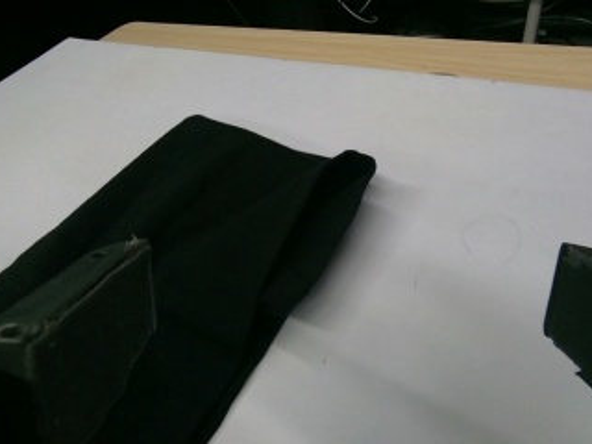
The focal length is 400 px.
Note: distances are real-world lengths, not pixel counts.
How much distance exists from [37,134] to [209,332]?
0.343m

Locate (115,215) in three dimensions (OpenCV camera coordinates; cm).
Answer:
(-12.8, -0.5, 28.8)

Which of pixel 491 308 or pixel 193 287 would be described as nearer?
pixel 491 308

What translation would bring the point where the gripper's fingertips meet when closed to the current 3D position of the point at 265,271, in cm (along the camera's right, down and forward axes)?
(-2.7, 1.8, 8.7)

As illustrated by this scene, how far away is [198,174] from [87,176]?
134 millimetres

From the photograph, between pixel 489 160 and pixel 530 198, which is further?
pixel 489 160

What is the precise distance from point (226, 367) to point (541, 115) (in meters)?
0.249

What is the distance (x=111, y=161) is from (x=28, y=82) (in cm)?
29.8

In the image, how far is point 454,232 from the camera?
21.7 centimetres

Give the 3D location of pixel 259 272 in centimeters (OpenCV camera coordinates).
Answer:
(-1.8, 2.5, 20.0)

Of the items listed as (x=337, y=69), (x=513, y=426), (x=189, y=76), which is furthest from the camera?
(x=189, y=76)

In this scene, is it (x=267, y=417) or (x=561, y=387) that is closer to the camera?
(x=561, y=387)

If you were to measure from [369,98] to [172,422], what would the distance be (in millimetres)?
260

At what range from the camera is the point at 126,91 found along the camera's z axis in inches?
17.32

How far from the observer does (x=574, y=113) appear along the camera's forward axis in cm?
25.2

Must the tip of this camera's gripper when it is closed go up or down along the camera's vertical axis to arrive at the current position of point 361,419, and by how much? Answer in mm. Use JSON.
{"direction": "down", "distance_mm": 77}

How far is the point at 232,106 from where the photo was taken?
365 millimetres

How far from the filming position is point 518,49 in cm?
35.2

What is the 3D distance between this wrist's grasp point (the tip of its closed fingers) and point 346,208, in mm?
110

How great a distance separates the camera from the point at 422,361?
17.7cm

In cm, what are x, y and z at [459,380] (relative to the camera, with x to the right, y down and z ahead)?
(7.0, 6.7, 16.8)

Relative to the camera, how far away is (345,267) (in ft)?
0.725

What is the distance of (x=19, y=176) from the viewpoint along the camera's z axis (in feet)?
1.226

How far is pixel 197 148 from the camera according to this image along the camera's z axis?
296 millimetres

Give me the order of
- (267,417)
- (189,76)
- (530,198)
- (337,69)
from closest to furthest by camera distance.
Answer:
1. (267,417)
2. (530,198)
3. (337,69)
4. (189,76)

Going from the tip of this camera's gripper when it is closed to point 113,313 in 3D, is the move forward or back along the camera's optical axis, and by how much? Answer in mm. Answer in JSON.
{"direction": "back", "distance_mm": 40}

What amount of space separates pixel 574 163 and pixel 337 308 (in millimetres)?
161
